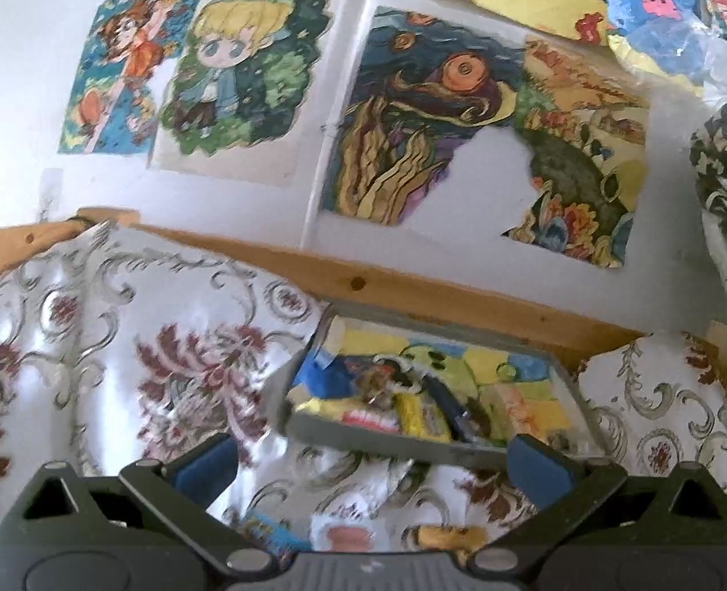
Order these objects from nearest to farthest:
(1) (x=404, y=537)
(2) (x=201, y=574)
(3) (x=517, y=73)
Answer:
(2) (x=201, y=574) → (1) (x=404, y=537) → (3) (x=517, y=73)

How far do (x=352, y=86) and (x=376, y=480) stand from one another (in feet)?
1.847

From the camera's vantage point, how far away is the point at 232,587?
0.049 meters

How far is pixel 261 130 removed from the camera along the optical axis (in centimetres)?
63.0

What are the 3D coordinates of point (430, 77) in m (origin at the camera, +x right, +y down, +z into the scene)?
(0.105, -0.351, 0.607)

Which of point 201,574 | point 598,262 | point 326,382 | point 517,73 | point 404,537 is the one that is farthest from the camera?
point 598,262

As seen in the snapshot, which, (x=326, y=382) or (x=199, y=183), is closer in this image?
(x=326, y=382)

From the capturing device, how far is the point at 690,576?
0.039 metres

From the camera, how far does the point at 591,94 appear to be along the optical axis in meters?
0.596

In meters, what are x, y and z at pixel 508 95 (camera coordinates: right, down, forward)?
(0.232, -0.332, 0.607)

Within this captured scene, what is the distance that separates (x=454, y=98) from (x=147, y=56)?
1.812 ft

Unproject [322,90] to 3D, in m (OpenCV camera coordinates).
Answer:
(-0.066, -0.329, 0.616)

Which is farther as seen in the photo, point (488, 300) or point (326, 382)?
point (488, 300)

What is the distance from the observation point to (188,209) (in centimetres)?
65.4

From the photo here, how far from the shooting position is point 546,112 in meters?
0.606

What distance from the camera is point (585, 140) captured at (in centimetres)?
60.9

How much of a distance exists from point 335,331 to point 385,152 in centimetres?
28.7

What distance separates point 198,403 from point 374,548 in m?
0.205

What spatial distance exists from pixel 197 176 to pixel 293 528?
0.560 metres

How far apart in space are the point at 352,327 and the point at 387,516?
0.307 metres

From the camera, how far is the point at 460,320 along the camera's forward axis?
1.997 feet

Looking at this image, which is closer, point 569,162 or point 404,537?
point 404,537

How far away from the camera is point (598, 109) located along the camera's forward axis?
60.0 centimetres
